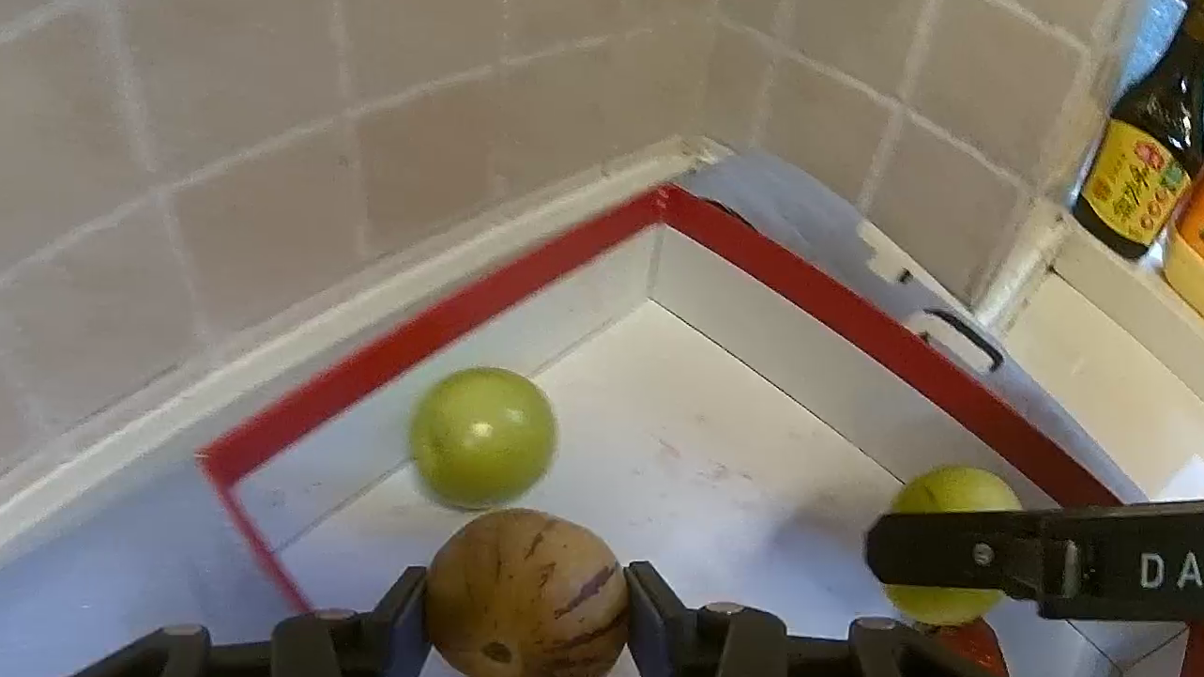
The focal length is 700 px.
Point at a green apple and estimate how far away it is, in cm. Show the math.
Position in the image: (485, 427)
Endpoints: (415, 464), (550, 408)
Size in the image = sqrt((550 - 415)^2 + (464 - 408)^2) = 146 px
Real size ≈ 4.9 cm
Distance = focal length * real size / size in the image = 700 * 4.9 / 146 = 23.5 cm
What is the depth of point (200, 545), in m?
0.236
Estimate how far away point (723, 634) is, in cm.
10.6
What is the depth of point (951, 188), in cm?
27.8
